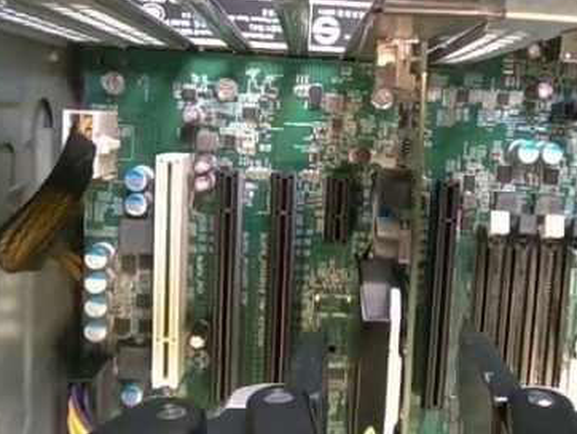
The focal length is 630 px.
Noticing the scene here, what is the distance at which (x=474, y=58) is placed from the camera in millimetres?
191

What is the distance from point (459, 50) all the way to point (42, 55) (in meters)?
0.139

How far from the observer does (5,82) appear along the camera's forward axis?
0.637 feet

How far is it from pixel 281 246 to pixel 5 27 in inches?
4.54

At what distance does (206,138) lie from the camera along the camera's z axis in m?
0.237

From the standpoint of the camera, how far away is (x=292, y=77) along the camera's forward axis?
0.235 metres

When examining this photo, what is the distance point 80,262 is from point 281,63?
0.107 meters

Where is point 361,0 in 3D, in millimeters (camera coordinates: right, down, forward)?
(15, -44, 126)

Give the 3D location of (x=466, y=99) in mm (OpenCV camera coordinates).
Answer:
(68, -45, 232)

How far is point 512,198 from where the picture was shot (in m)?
0.235

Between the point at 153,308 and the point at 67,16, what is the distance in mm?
113

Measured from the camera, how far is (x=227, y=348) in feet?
0.801

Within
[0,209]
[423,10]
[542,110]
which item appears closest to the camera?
[423,10]

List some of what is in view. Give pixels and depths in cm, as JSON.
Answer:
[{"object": "gpu", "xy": [384, 291], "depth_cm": 17.1}]

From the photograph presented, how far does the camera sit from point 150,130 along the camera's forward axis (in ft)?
0.784

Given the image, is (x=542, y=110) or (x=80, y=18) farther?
(x=542, y=110)

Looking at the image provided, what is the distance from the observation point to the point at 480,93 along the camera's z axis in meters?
0.232

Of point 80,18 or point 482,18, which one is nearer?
point 482,18
